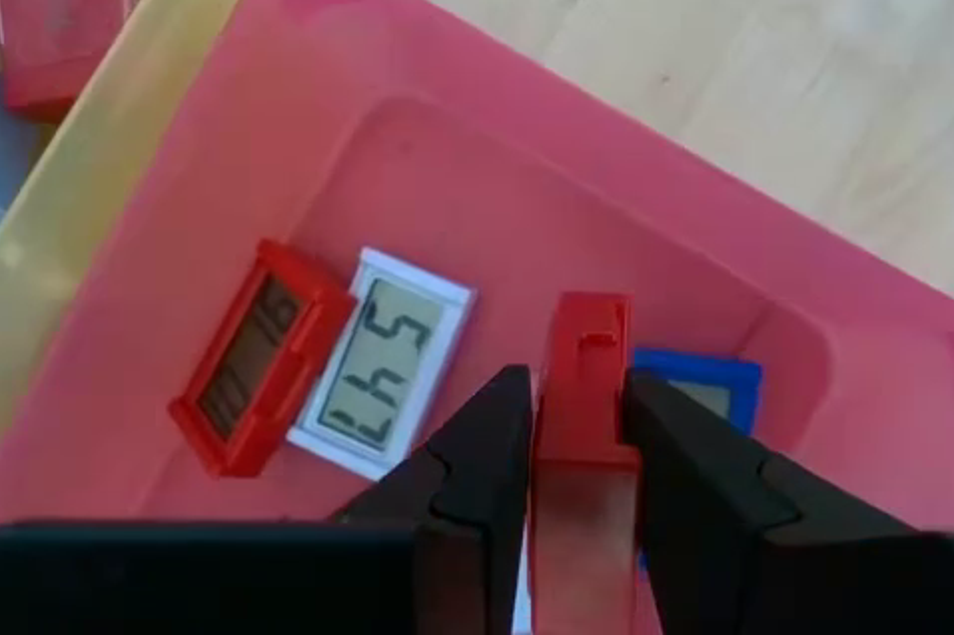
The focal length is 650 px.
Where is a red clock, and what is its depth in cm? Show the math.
Location: (234, 412)
Edges: (206, 461), (316, 262)
Span in the image = √((316 - 206)² + (461 - 262)²) = 227 px
True span ≈ 6.6 cm
Depth = focal length × true span / span in the image = 650 × 6.6 / 227 = 18.9 cm
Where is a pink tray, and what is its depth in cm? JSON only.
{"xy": [372, 132], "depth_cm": 20.3}
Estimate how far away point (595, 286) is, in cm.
19.8
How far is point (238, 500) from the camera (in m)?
0.206
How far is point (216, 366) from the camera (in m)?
0.196
